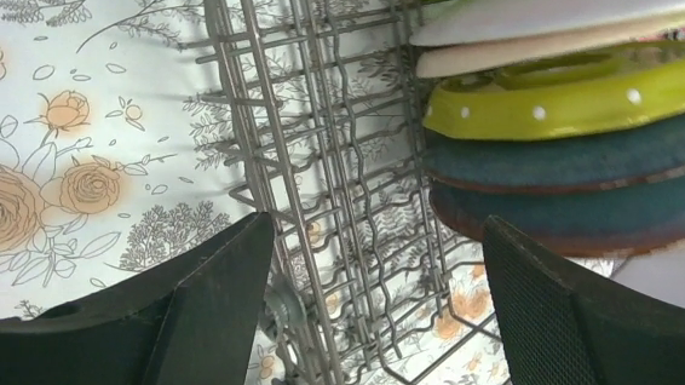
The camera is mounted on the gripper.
Query: Would you need to subtract from the slate-blue plate @ column 675, row 145's x-coordinate to reach the centre's x?
Result: yes
Query: If the robot was trying to centre the slate-blue plate @ column 675, row 145, did its aim overshoot to the right?
Result: no
